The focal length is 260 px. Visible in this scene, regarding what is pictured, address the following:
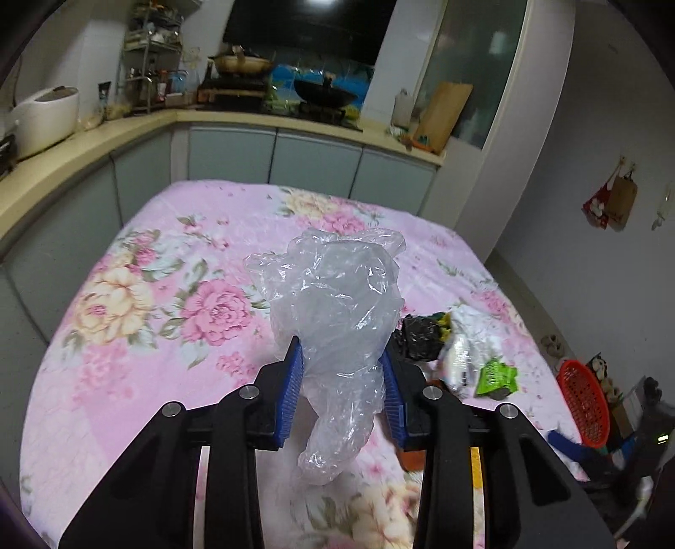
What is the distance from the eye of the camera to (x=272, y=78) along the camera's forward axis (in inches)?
43.97

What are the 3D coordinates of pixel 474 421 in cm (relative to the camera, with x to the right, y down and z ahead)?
(4.2, 4.3, 6.3)

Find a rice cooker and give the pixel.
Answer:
[42,118]

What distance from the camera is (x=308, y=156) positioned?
0.98m

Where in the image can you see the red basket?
[584, 406]

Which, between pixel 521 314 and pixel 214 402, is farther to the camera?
pixel 521 314

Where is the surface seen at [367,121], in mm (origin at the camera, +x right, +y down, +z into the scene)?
(182, -961, 1361)

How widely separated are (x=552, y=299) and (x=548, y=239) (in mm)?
511

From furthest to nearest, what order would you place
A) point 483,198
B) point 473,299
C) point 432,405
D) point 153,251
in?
point 483,198 → point 473,299 → point 153,251 → point 432,405

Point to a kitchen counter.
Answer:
(127,131)

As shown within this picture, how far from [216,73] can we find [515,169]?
1.53m

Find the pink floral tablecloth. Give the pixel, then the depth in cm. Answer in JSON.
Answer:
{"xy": [139, 304], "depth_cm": 21.5}

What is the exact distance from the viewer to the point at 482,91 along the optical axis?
0.76 metres

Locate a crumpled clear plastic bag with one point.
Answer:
(338, 304)

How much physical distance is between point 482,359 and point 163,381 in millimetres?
322

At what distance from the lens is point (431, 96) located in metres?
1.13

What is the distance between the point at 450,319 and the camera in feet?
0.88

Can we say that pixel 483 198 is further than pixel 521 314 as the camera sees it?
No

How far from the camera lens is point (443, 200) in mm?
1074

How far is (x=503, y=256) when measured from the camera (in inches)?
86.74

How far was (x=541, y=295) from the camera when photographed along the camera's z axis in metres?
1.74

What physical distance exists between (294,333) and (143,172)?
0.90 metres
